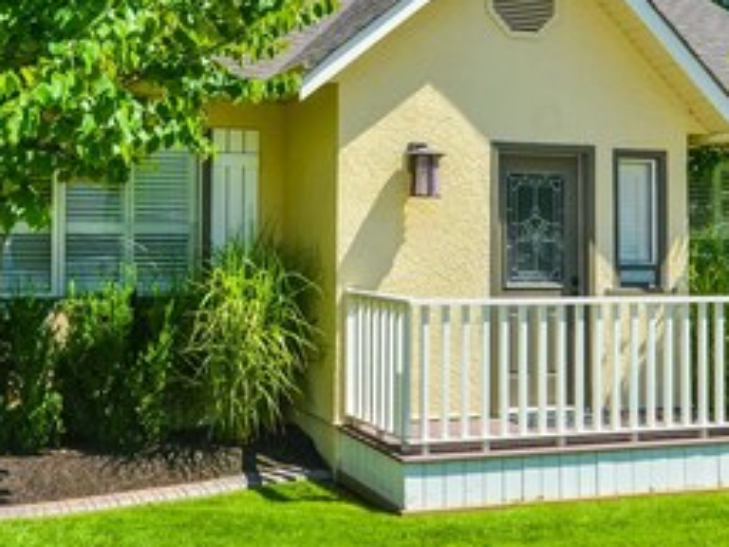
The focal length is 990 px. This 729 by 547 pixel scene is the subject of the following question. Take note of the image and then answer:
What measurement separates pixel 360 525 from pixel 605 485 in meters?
2.21

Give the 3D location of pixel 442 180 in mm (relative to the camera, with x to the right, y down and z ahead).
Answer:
(724, -871, 9163)

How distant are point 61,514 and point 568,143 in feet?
18.4

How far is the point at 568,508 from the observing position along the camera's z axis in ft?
26.1

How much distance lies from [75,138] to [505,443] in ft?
13.4

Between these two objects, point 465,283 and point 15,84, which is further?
point 465,283

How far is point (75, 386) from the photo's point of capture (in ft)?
29.0

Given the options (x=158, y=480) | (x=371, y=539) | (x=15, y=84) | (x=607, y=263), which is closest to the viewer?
(x=15, y=84)

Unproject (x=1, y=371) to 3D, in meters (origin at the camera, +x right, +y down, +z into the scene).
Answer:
(-3.19, 0.85, 8.71)

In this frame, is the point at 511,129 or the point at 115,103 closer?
the point at 115,103

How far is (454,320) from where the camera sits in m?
8.17

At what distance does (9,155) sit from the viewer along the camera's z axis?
6312 mm

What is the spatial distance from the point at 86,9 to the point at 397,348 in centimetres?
359

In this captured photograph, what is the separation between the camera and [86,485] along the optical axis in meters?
8.10

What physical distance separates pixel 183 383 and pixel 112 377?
62cm

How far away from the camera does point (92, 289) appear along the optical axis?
936cm

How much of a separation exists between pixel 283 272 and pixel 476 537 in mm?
3099

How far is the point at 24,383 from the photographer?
339 inches

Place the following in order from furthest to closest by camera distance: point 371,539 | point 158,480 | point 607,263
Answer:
point 607,263 → point 158,480 → point 371,539

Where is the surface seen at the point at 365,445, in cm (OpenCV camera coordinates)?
(0, 137, 826)

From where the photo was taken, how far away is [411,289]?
9.08 metres

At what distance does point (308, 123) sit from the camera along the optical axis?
30.7ft

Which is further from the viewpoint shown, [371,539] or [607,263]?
[607,263]
